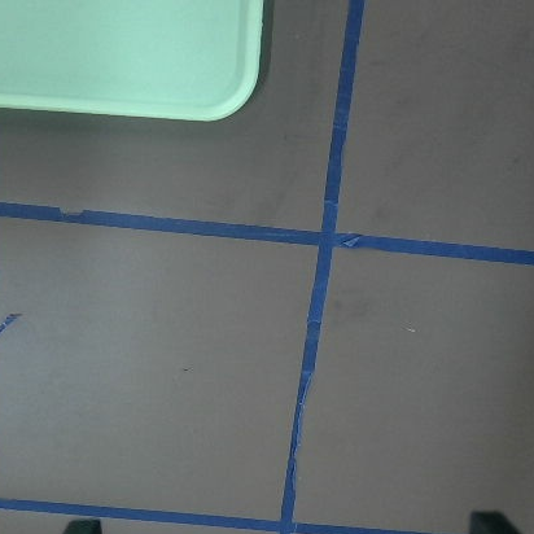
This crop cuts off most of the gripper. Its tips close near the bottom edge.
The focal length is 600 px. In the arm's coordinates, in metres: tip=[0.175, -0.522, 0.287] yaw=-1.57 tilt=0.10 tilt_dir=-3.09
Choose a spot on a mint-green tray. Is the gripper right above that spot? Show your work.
Mint-green tray: at (175, 58)
Where the gripper would land: (254, 311)
Gap right in the picture ~ -0.048 m
Gap up in the picture ~ 0.173 m
Picture right, in the arm's axes = (cos(yaw), sin(yaw)) = (cos(-1.57), sin(-1.57)) = (0.001, -1.000)
Picture up, in the arm's axes = (-sin(yaw), cos(yaw)) = (1.000, 0.001)
Move = gap right * picture right + gap up * picture up = -0.048 * (0.001, -1.000) + 0.173 * (1.000, 0.001) = (0.173, 0.048) m
New position = tip + move = (0.175, -0.522) + (0.173, 0.048) = (0.348, -0.474) m
Distance to move = sqrt(0.173**2 + 0.048**2) = 0.180 m
Lined up (within 0.02 m)? 0.180 >= 0.02, so no
